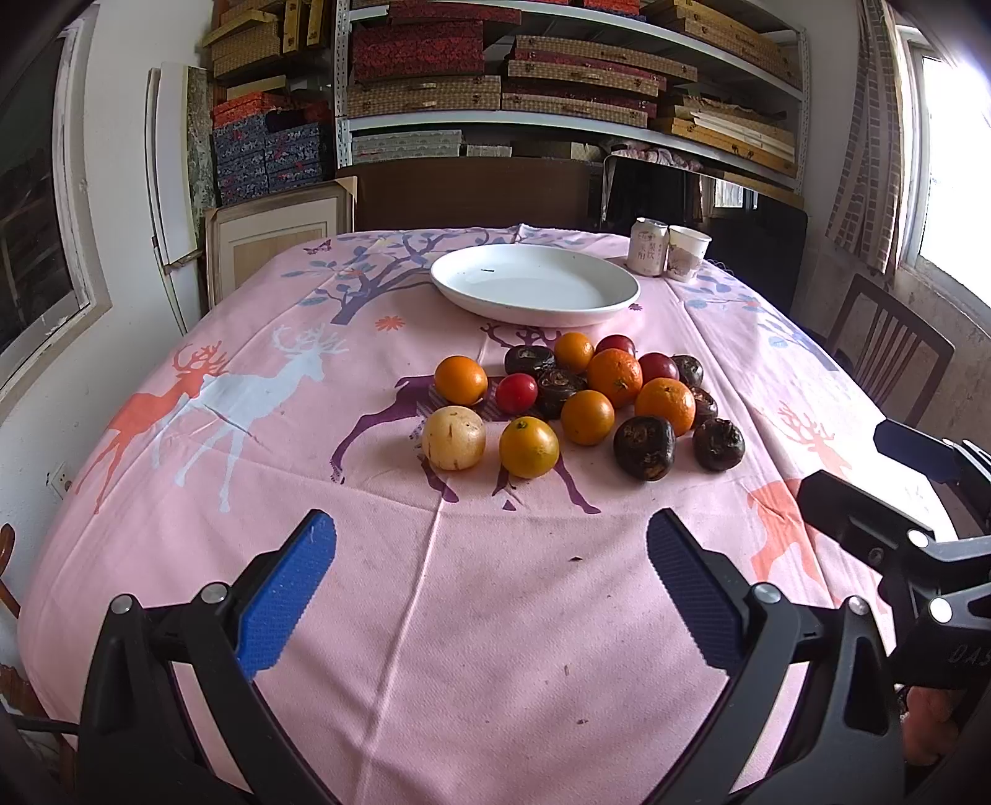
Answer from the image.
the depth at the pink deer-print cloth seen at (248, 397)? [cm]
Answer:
I'd say 28.6 cm.
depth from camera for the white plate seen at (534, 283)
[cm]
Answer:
Estimated at 48.3 cm.
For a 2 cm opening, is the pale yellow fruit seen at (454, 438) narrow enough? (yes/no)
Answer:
No.
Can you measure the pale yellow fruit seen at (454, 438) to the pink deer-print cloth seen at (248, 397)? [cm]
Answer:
Close to 20.1 cm.
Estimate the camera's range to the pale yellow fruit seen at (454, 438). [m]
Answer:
About 0.226 m from the camera.
